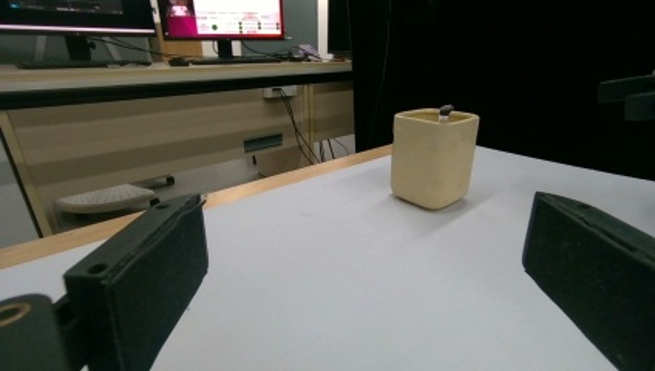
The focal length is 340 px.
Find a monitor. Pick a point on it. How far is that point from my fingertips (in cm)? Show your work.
Where the fingertips would meet: pixel (356, 207), depth ≈ 11.4 cm
Monitor: pixel (221, 20), depth ≈ 163.8 cm
Ahead = object depth - fingertip depth = 163.8 - 11.4 = 152.4 cm
Right of the fingertips ≈ -53.3 cm
Down from the fingertips ≈ -81.6 cm
Total distance = √(ahead² + right² + down²) = √(152.4² + (-53.3)² + (-81.6)²) = 180.9 cm
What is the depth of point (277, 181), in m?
0.557
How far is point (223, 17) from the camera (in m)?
1.636
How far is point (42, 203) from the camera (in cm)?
114.8
